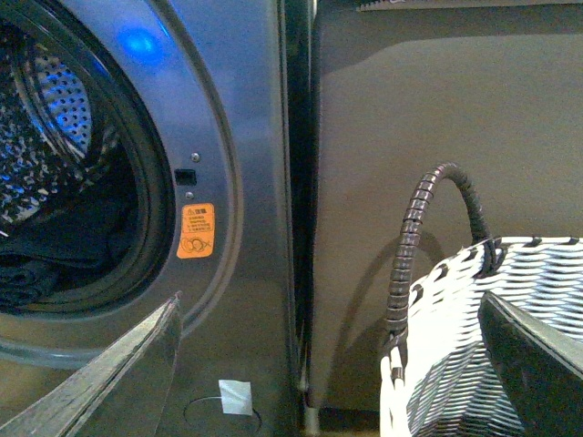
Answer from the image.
Question: What's the camera depth reading for the spot at (x=10, y=149)? Measure in cm. Number only.
Answer: 68.5

Question: What's the range from the camera to the spot at (x=460, y=161)? Measure in cm. Number only.
Answer: 31.1

Question: If you measured straight from the spot at (x=209, y=128) to the spot at (x=189, y=326) with a ruler, what would you get? Measure in cm. Number only.
Answer: 22.8

Question: Camera distance of the spot at (x=209, y=128)? Measure in cm. Number only.
Answer: 29.1

